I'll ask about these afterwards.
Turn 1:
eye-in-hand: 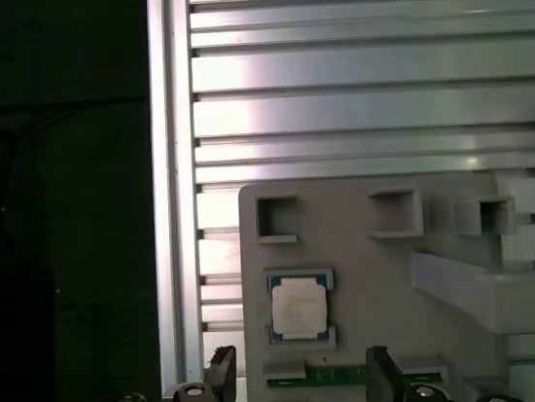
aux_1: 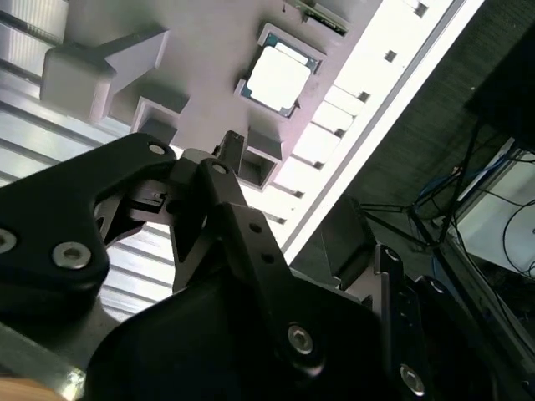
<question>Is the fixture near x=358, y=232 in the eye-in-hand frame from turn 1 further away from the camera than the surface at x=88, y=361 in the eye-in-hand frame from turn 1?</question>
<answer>no</answer>
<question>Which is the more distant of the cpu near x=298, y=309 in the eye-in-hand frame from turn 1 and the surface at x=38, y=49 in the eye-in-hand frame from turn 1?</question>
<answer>surface at x=38, y=49 in the eye-in-hand frame from turn 1</answer>
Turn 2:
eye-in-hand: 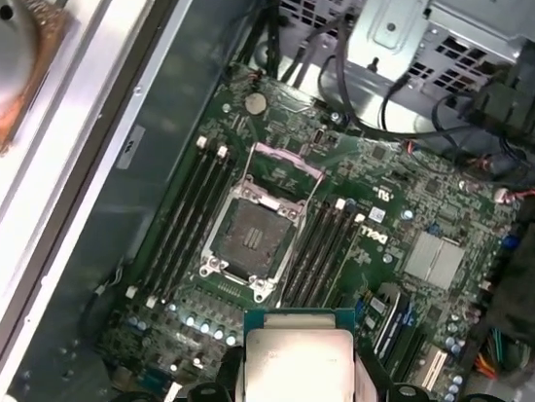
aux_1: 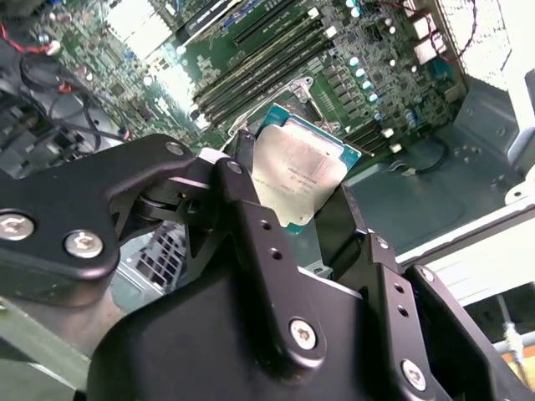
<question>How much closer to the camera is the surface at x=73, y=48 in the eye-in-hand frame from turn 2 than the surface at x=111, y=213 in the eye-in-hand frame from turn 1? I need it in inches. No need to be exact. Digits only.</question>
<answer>32</answer>
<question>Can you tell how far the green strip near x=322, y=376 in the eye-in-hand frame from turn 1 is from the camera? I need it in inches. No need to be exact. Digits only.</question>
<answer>12</answer>
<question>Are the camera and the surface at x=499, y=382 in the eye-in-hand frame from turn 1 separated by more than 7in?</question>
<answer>yes</answer>
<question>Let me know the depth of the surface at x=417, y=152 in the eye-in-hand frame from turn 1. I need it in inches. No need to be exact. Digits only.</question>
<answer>13</answer>
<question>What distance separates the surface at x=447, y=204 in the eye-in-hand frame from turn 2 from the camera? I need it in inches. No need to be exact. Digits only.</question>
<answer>14</answer>
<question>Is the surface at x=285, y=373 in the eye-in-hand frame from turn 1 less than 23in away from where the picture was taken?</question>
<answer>yes</answer>
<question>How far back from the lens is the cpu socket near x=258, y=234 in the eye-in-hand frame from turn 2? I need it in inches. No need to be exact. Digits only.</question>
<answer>14</answer>
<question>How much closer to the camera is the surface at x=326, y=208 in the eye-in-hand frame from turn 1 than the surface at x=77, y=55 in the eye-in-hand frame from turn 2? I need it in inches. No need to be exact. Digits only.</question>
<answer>3</answer>
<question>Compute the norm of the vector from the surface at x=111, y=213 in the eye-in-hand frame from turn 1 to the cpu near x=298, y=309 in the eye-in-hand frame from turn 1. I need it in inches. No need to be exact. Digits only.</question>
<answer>40</answer>
